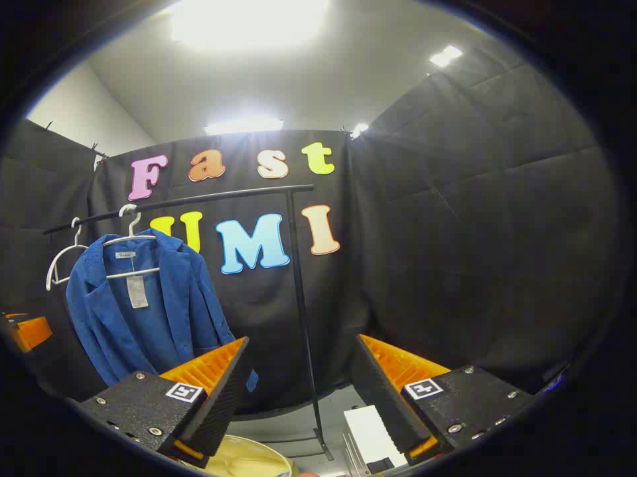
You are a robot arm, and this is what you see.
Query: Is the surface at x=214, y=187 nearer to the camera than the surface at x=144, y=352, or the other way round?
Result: surface at x=144, y=352
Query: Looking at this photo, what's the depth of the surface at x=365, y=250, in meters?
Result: 1.17
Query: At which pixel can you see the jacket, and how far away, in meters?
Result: x=148, y=318, 0.38 m
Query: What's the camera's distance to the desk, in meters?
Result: Not visible
